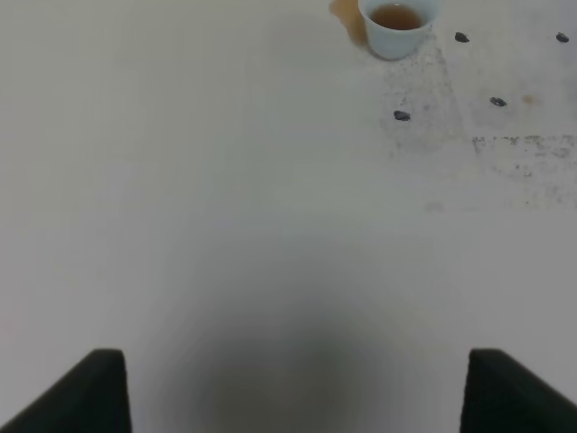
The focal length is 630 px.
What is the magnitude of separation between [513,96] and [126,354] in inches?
12.58

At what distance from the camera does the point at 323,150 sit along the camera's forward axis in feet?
1.400

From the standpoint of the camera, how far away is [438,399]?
1.102ft

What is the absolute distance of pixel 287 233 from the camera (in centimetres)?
38.9

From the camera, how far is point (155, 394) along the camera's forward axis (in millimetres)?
330

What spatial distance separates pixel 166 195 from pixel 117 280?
0.212 ft

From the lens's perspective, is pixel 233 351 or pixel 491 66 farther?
pixel 491 66

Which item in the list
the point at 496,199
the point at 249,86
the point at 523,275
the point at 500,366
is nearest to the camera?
the point at 500,366

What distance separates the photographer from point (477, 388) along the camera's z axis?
0.378ft

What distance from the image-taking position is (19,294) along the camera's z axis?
0.358 metres

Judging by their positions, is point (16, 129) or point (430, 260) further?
point (16, 129)

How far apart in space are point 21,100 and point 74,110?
38 millimetres

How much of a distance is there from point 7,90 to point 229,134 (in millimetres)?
159

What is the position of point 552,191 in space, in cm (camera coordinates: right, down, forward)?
(17.1, -1.6, 41.4)

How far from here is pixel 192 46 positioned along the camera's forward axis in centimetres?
47.8

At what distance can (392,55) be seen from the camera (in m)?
0.469

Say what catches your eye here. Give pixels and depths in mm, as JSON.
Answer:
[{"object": "cup", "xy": [398, 16], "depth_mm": 471}]

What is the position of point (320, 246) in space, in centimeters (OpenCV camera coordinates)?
(2.0, 1.8, 38.5)
